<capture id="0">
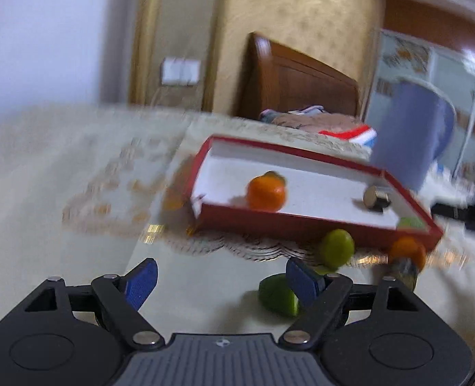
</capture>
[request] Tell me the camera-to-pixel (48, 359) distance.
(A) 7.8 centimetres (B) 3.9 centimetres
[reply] (B)
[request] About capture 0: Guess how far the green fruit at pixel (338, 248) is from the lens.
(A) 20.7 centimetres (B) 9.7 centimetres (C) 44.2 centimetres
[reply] (A)
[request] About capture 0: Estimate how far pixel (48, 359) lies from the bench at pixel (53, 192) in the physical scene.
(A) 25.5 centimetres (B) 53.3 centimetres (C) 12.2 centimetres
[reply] (A)
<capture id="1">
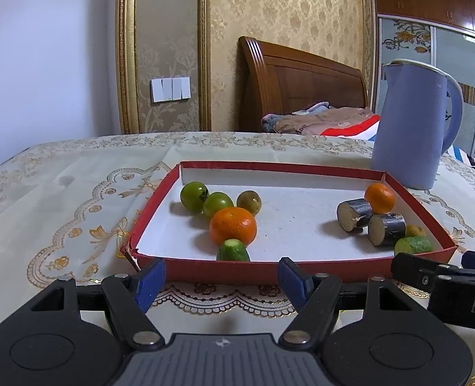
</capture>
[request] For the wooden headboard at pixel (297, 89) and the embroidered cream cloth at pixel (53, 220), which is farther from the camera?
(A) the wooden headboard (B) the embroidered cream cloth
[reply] (A)
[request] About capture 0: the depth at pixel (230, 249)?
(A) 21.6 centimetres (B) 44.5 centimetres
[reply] (A)
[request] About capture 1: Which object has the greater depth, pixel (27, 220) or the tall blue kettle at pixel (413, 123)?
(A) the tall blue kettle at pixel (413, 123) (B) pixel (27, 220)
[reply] (A)
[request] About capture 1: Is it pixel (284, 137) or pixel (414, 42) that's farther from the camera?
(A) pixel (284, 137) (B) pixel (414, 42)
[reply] (B)
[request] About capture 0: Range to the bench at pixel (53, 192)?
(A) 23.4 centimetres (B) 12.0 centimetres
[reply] (A)
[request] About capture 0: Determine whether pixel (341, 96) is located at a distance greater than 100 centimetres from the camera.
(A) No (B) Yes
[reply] (B)
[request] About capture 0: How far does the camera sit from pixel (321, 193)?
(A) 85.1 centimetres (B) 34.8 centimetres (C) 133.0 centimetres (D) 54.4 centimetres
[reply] (B)
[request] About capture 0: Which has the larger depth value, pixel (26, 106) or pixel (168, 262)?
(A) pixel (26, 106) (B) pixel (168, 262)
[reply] (A)
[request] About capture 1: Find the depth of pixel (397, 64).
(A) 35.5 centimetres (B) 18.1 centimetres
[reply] (A)
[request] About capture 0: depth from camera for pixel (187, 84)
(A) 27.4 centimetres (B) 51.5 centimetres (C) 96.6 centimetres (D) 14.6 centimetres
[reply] (C)
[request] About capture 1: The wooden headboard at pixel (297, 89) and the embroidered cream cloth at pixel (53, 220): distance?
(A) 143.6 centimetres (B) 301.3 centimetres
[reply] (A)
